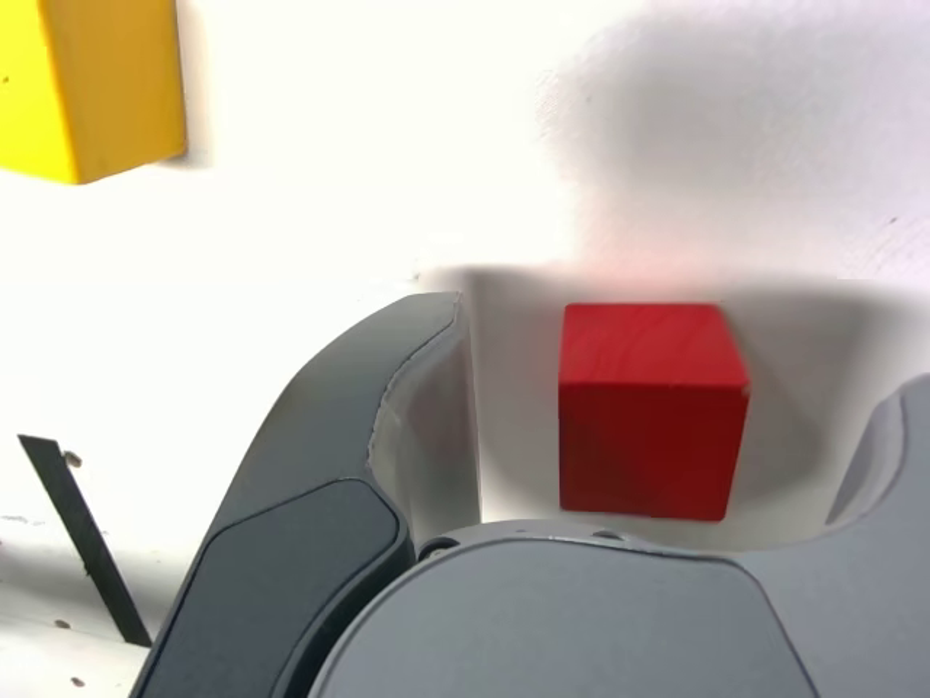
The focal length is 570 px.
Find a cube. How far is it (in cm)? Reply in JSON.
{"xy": [651, 416], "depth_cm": 12.4}
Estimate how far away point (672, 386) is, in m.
0.12
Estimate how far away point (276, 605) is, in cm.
6.3
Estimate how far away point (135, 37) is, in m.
0.13
